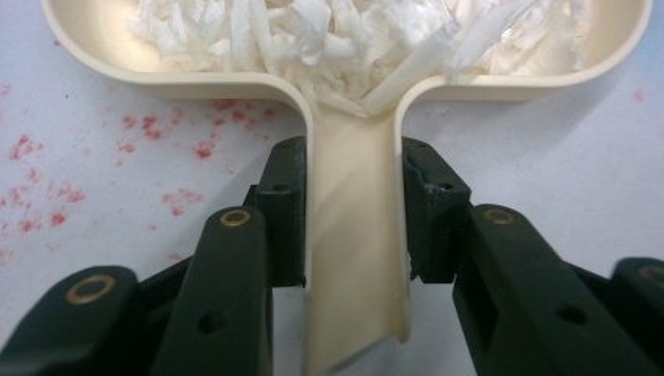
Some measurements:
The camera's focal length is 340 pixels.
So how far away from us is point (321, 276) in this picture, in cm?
Roughly 9.3cm.
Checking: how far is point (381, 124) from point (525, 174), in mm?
That's roughly 56mm.
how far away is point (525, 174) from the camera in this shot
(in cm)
Roughly 11.4cm from the viewpoint.
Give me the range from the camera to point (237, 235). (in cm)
6.2cm from the camera.
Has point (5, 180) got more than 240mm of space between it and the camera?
no
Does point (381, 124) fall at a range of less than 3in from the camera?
no
